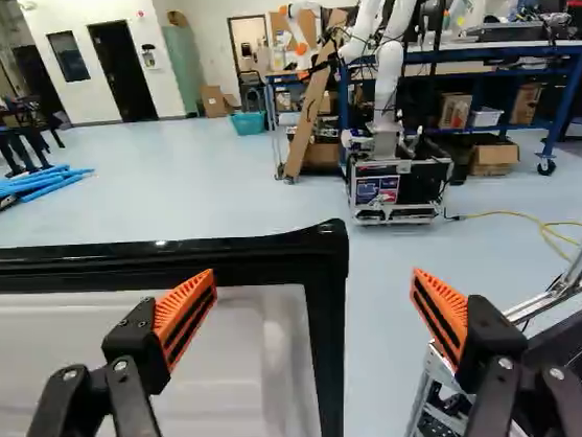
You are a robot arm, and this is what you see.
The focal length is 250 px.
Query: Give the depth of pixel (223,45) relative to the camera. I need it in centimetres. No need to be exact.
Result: roughly 594 cm
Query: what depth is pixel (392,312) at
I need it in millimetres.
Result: roughly 1044 mm
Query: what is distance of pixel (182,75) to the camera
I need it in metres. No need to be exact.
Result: roughly 5.74 m
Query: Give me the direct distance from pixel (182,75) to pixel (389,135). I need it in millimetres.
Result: roughly 5865 mm
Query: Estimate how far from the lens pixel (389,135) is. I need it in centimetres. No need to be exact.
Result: roughly 145 cm
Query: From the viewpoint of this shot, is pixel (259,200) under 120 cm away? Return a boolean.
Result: false
